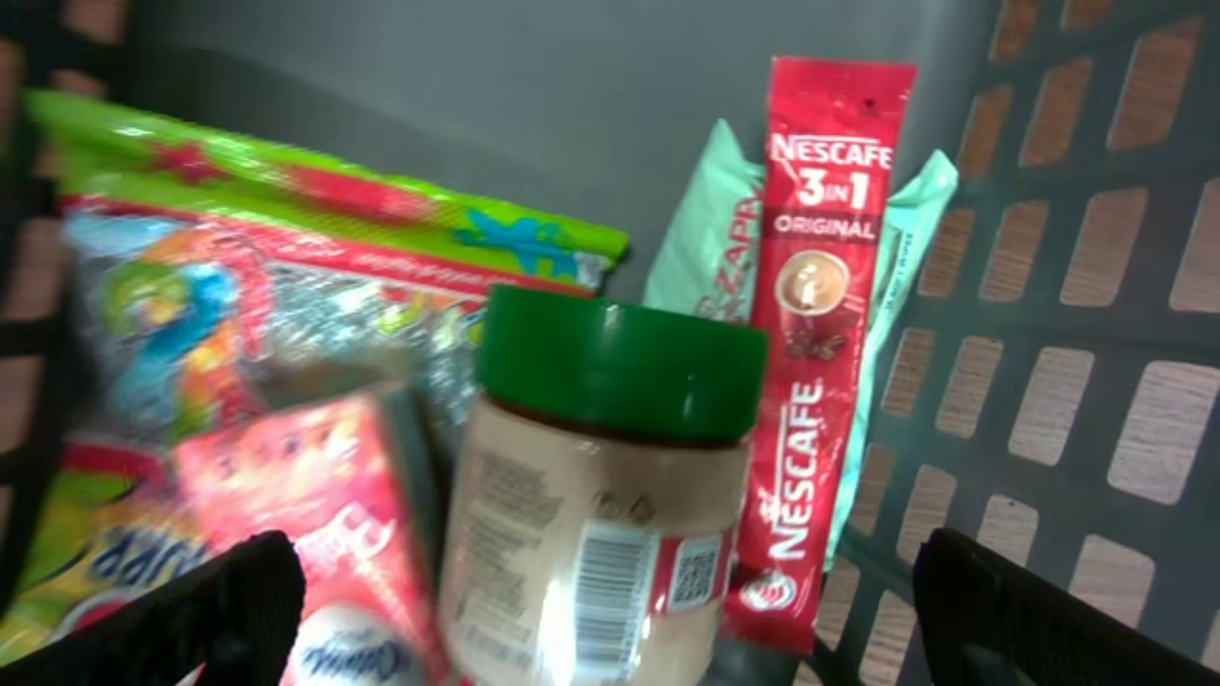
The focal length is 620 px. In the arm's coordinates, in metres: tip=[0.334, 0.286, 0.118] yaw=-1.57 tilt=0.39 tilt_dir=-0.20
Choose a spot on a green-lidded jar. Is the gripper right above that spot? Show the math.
Green-lidded jar: pixel (603, 460)
Where the gripper would land: (597, 512)
Offset right in the image ~ 0.001 m
Offset up in the image ~ 0.010 m
Image right, in the arm's axes = (cos(yaw), sin(yaw)) = (cos(-1.57), sin(-1.57)) = (0.001, -1.000)
Image up, in the arm's axes = (-sin(yaw), cos(yaw)) = (1.000, 0.001)
Move = offset right * image right + offset up * image up = 0.001 * (0.001, -1.000) + 0.010 * (1.000, 0.001) = (0.010, -0.001) m
Goal = tip + move = (0.334, 0.286) + (0.010, -0.001) = (0.344, 0.285) m
Length of the move = sqrt(0.010**2 + (-0.001)**2) = 0.010 m
Lined up (within 0.02 m)? 0.010 < 0.02, so yes
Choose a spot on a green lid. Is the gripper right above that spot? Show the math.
Green lid: pixel (620, 368)
Where the gripper would land: (597, 512)
Offset right in the image ~ 0.004 m
Offset up in the image ~ 0.027 m
Image right, in the arm's axes = (cos(yaw), sin(yaw)) = (cos(-1.57), sin(-1.57)) = (0.001, -1.000)
Image up, in the arm's axes = (-sin(yaw), cos(yaw)) = (1.000, 0.001)
Move = offset right * image right + offset up * image up = 0.004 * (0.001, -1.000) + 0.027 * (1.000, 0.001) = (0.027, -0.004) m
Goal = tip + move = (0.334, 0.286) + (0.027, -0.004) = (0.361, 0.282) m
Length of the move = sqrt(0.027**2 + (-0.004)**2) = 0.027 m
Lined up (within 0.02 m)? 0.027 >= 0.02, so no
